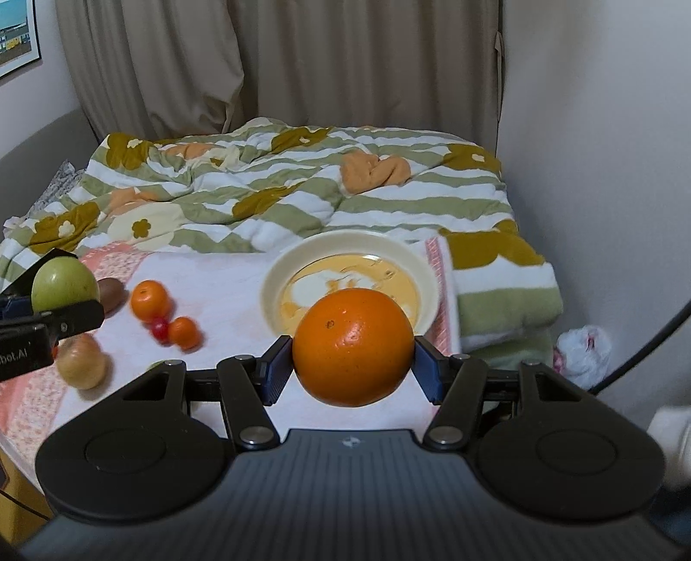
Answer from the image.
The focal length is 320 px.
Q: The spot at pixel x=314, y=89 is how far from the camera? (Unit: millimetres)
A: 1307 mm
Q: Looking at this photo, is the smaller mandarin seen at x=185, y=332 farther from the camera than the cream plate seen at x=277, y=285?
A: Nope
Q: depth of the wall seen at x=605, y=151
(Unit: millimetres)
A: 525 mm
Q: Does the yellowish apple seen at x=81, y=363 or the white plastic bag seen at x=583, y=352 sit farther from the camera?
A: The white plastic bag
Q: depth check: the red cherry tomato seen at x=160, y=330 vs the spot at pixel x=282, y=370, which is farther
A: The red cherry tomato seen at x=160, y=330
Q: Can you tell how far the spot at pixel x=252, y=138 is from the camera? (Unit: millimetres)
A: 1159 mm
